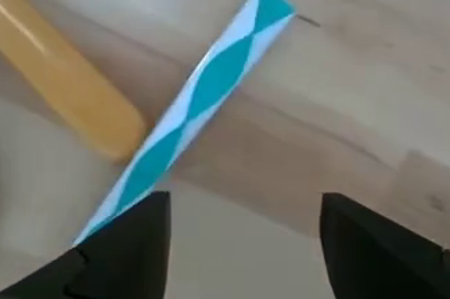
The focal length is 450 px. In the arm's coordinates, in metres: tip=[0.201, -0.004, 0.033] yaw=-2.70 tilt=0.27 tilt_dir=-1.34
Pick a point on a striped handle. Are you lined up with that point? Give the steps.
Striped handle: pixel (187, 121)
Going straight down, the gripper lands at: (230, 179)
Offset right in the picture ~ -0.014 m
Offset up in the picture ~ 0.020 m
Picture right, in the arm's axes = (cos(yaw), sin(yaw)) = (cos(-2.70), sin(-2.70)) = (-0.904, -0.427)
Picture up, in the arm's axes = (-sin(yaw), cos(yaw)) = (0.427, -0.904)
Move = offset right * picture right + offset up * picture up = -0.014 * (-0.904, -0.427) + 0.020 * (0.427, -0.904) = (0.021, -0.012) m
Goal = tip + move = (0.201, -0.004) + (0.021, -0.012) = (0.222, -0.016) m
Distance to move = sqrt(0.021**2 + (-0.012)**2) = 0.024 m
Lined up (within 0.02 m)? 0.024 >= 0.02, so no
